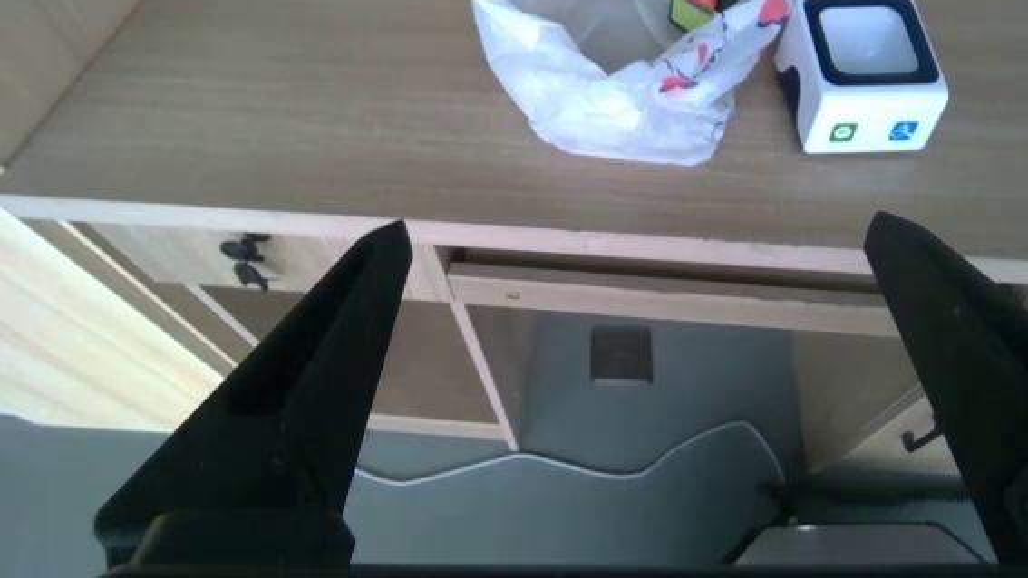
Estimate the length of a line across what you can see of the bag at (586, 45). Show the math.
Physical size: about 21.3 cm
Edge pixels: (483, 45), (766, 45)
Size in pixels = 766 - 483 = 283 px
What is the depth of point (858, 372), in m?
0.820
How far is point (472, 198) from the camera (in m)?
0.420
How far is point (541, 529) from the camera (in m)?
0.957
